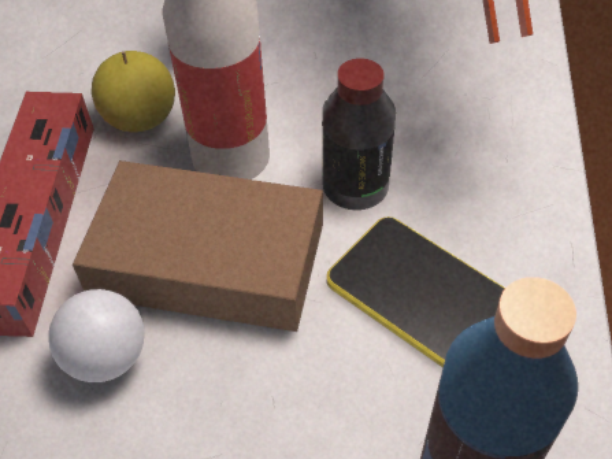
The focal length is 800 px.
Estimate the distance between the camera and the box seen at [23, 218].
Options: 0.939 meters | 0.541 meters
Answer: 0.541 meters
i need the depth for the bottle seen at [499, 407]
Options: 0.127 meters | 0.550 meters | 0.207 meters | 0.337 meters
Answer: 0.337 meters
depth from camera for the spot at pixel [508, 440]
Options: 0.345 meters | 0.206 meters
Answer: 0.345 meters
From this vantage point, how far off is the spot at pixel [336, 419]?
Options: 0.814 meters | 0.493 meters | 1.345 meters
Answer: 0.493 meters
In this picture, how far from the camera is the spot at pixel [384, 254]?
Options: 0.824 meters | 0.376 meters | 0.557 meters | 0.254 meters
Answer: 0.557 meters
